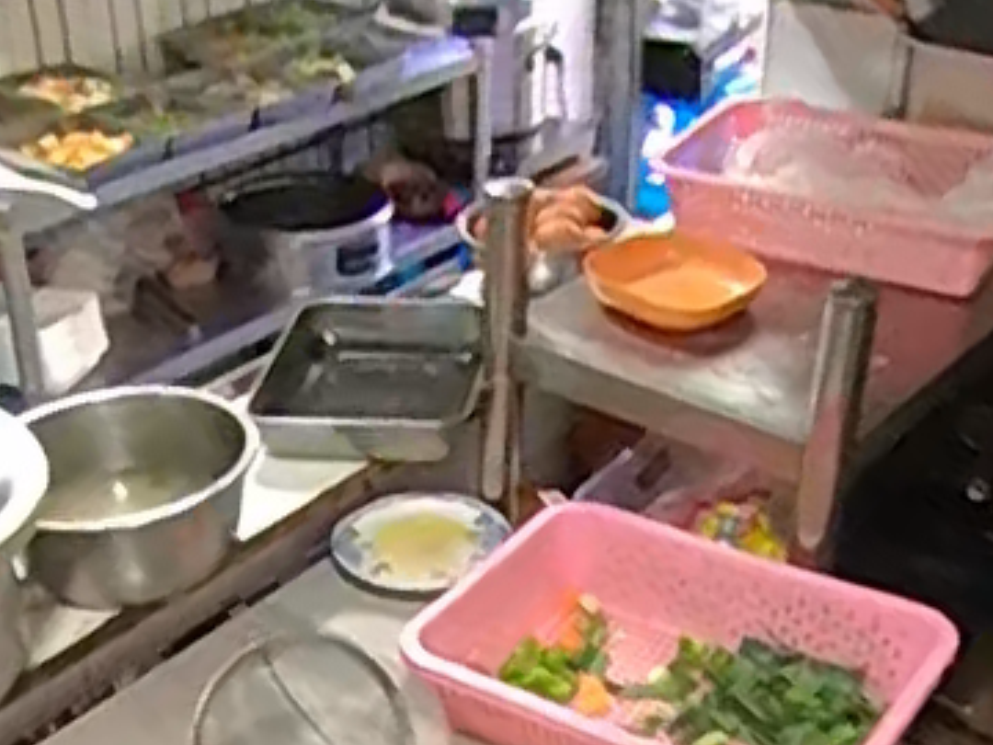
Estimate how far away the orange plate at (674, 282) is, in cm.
136.4
